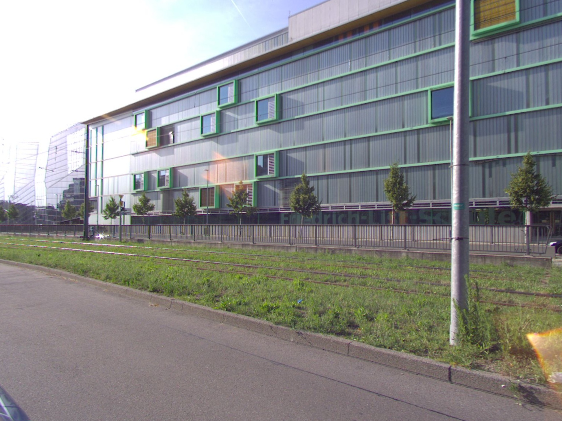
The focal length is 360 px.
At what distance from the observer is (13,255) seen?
42.6 ft

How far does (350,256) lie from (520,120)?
2548cm

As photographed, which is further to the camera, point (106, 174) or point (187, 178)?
point (106, 174)

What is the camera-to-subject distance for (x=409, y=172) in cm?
3645

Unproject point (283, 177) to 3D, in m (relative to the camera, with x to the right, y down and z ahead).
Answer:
(0.30, -4.09, 46.08)

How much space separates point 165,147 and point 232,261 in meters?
54.2

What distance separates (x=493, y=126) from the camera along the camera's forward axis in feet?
105

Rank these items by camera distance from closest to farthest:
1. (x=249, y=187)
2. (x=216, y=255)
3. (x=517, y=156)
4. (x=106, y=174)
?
(x=216, y=255)
(x=517, y=156)
(x=249, y=187)
(x=106, y=174)

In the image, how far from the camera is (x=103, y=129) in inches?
3001

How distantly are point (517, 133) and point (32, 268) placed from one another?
3519 cm

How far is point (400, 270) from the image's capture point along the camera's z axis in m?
10.6

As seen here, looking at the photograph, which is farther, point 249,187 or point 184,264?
point 249,187

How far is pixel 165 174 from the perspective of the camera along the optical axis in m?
61.1

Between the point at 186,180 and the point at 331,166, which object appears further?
the point at 186,180

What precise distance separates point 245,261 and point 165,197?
52.2 meters

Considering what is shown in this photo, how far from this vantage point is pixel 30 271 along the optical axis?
9599 millimetres

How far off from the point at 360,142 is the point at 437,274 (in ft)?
105

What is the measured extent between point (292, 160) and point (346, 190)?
28.2 feet

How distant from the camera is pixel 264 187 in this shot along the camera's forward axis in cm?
4828

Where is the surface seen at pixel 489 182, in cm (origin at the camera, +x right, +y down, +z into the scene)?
(1845, -235, 3204)

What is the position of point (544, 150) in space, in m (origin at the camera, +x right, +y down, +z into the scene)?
(21.45, -4.75, 29.56)

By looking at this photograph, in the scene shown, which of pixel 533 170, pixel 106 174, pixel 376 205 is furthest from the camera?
pixel 106 174

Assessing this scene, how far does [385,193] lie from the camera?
1495 inches
